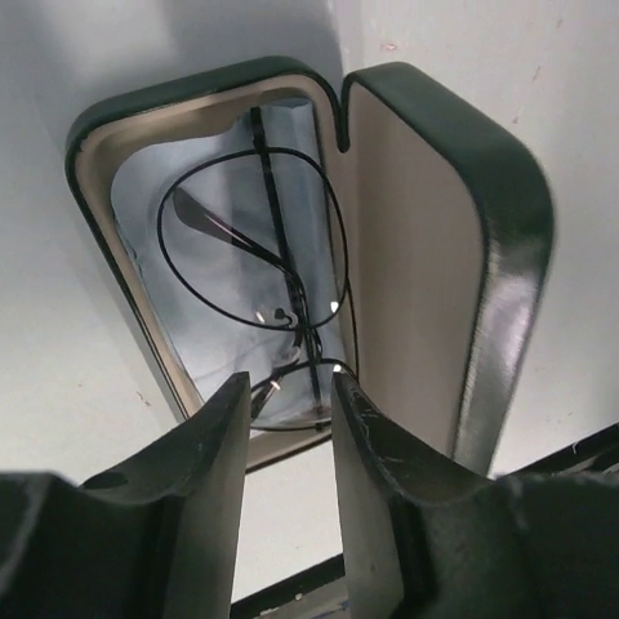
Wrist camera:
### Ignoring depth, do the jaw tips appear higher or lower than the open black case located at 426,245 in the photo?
Lower.

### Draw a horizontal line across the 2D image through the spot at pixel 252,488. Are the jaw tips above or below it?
Above.

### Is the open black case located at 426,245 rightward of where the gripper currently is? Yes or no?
Yes.

